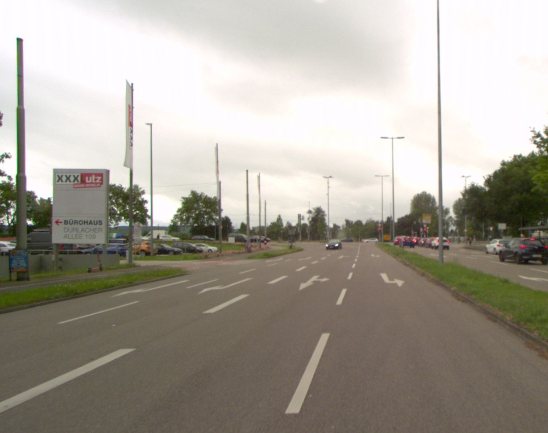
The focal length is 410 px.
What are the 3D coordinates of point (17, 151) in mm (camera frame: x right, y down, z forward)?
(-9705, -2456, 19103)

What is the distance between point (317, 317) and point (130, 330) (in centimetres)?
381

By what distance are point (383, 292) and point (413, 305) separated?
2542mm

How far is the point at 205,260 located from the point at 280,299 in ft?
86.0

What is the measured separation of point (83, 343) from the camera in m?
8.12

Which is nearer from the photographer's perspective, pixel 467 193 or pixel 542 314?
pixel 542 314

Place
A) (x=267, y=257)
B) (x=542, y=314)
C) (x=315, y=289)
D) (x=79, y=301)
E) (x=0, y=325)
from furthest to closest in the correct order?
(x=267, y=257) > (x=79, y=301) > (x=315, y=289) > (x=0, y=325) > (x=542, y=314)

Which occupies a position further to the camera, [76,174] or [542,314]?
[76,174]

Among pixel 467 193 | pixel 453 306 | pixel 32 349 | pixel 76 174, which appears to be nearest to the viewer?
pixel 32 349

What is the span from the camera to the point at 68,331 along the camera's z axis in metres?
9.47

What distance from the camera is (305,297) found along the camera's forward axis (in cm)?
1190

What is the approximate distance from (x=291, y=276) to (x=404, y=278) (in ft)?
18.3

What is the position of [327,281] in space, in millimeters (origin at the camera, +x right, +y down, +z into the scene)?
(2250, 2553, 15771)

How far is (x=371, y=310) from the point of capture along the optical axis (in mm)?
9114

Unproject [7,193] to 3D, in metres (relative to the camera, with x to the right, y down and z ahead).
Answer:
(-9.13, -0.75, 17.27)

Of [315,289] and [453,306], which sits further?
[315,289]

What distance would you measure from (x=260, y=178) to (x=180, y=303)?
153ft

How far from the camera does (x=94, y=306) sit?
13.1 meters

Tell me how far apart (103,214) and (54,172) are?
3.60 m

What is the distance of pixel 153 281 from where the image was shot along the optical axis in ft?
63.0

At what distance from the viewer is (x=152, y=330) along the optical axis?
28.7 ft

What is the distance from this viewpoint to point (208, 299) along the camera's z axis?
1278 cm

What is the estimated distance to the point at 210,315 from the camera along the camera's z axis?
10014mm
